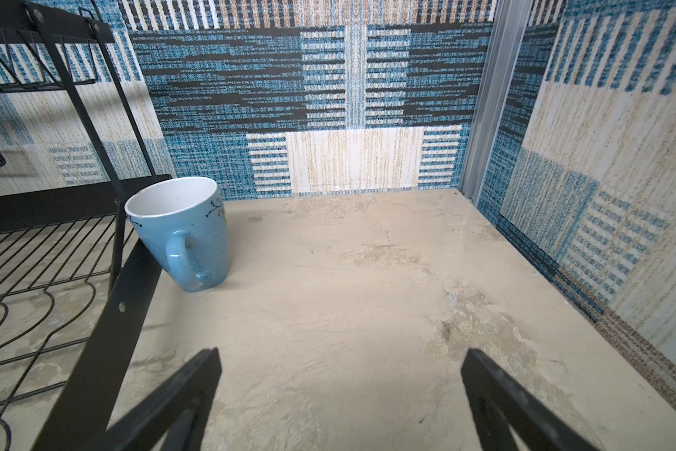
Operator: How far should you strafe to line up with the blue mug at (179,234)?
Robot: 5.9 inches to the left
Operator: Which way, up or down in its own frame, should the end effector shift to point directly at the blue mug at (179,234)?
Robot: down
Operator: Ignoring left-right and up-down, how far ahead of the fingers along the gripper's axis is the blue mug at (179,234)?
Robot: roughly 5.5 inches
